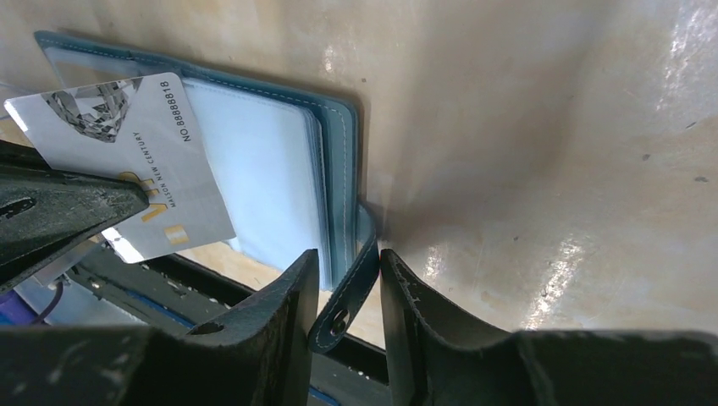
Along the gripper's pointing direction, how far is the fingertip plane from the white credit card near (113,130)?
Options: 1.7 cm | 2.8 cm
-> 2.8 cm
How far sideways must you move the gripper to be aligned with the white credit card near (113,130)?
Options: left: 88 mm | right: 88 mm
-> left: 88 mm
